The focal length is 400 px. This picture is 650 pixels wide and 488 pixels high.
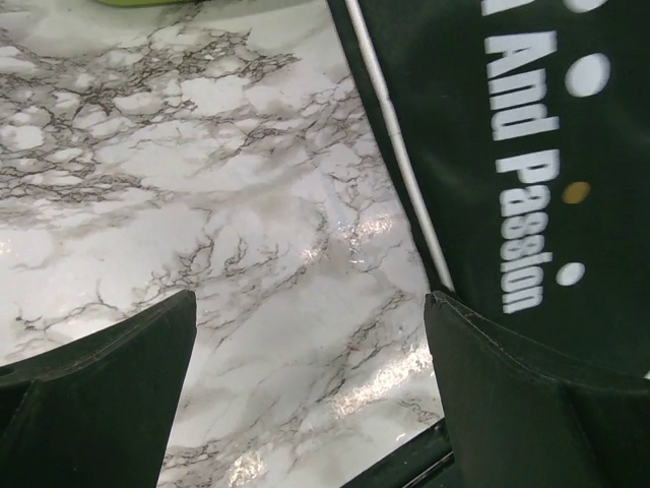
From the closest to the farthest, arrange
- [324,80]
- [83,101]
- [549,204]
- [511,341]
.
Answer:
[511,341] → [549,204] → [83,101] → [324,80]

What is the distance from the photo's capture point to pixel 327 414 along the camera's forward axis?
0.33 m

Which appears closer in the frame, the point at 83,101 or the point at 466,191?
the point at 466,191

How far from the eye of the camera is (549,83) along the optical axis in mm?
129

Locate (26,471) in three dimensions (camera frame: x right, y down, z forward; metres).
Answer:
(-0.052, 0.038, 0.068)

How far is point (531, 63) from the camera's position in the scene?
12.7 cm

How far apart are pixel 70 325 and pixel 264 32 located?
0.33 metres

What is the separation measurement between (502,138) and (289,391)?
258 millimetres

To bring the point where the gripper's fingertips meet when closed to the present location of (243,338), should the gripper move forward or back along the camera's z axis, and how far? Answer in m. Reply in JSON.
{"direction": "forward", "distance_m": 0.174}

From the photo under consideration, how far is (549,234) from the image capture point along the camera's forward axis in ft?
0.48

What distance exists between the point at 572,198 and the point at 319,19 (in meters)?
0.38

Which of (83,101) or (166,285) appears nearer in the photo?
(166,285)

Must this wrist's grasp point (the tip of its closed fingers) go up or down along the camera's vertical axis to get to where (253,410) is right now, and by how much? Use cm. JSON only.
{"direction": "down", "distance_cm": 10.8}

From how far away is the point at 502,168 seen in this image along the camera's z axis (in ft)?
0.46

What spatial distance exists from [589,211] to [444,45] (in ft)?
0.27

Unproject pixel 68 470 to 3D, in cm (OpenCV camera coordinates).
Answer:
(-5.0, 4.3, 7.6)

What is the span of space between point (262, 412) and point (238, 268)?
0.12 meters

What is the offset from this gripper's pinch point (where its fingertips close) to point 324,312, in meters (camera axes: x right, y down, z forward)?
(0.004, 0.037, 0.199)

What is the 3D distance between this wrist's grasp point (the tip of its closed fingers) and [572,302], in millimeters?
109

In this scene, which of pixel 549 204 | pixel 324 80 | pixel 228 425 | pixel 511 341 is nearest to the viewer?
pixel 511 341

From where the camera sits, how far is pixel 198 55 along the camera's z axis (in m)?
0.38

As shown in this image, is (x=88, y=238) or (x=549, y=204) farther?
(x=88, y=238)

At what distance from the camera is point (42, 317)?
28.7cm

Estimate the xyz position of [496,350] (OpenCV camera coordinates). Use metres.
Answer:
(0.038, 0.023, 0.089)

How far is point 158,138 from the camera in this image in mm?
347

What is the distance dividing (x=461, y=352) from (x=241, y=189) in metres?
0.28

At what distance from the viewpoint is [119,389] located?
94 mm
